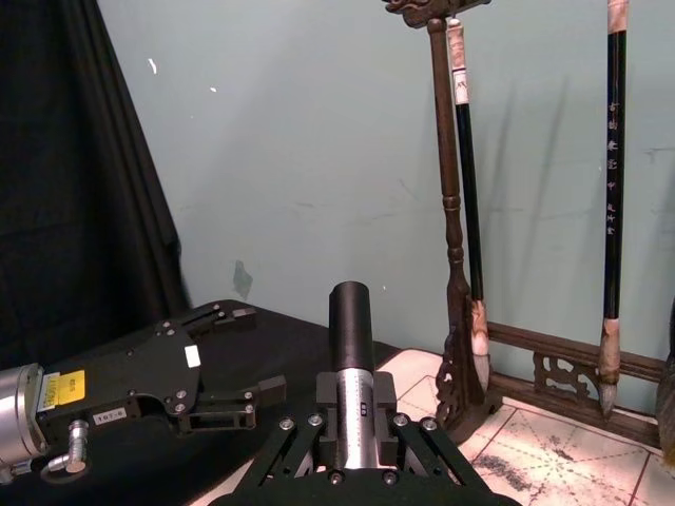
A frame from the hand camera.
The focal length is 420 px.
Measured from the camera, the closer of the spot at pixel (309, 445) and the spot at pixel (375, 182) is the spot at pixel (309, 445).
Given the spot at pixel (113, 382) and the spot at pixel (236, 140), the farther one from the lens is the spot at pixel (236, 140).
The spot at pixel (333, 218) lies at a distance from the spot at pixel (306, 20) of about 9.5 inches.
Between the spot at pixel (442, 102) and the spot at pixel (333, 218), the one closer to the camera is the spot at pixel (442, 102).
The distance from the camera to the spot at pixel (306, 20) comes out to 19.2 inches.
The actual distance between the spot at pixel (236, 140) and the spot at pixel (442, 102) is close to 17.1 inches.
